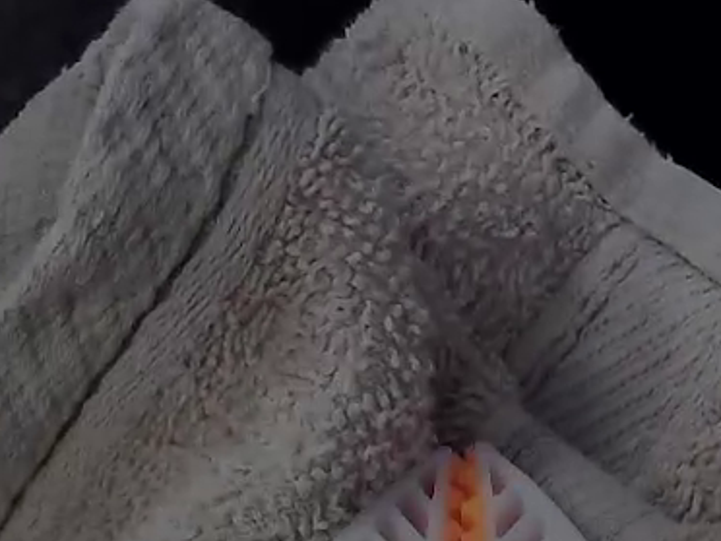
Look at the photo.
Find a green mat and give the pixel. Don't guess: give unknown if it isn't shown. unknown
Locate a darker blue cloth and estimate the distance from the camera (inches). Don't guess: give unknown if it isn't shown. unknown
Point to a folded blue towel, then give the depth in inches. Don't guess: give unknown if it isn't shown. unknown
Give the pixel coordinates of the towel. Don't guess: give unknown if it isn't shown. (258, 379)
